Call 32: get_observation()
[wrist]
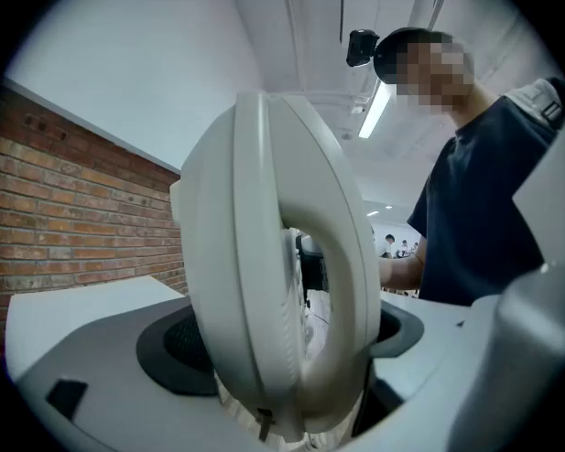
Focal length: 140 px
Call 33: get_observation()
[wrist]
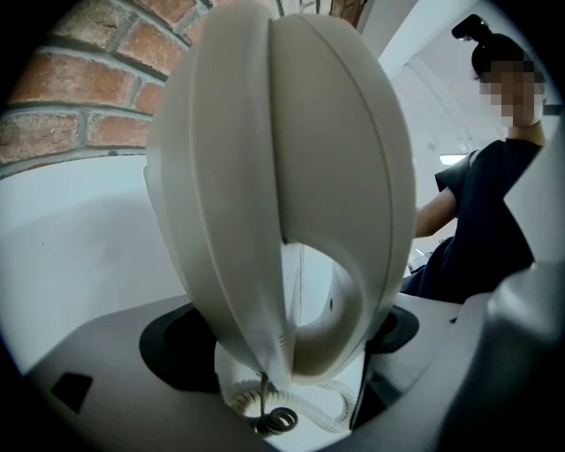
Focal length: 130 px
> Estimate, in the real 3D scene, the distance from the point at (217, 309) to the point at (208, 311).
0.7 centimeters
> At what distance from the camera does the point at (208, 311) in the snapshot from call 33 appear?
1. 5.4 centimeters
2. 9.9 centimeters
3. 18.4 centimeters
1. 5.4 centimeters
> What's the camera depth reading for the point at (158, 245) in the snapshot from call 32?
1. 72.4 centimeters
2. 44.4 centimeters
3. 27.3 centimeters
1. 72.4 centimeters
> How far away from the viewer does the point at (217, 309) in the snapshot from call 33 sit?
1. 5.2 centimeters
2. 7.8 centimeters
1. 5.2 centimeters
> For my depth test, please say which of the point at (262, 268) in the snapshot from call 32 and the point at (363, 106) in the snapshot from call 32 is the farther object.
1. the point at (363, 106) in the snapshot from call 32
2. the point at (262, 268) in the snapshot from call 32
1. the point at (363, 106) in the snapshot from call 32
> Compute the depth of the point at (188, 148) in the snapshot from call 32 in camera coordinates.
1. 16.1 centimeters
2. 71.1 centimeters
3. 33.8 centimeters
2. 71.1 centimeters
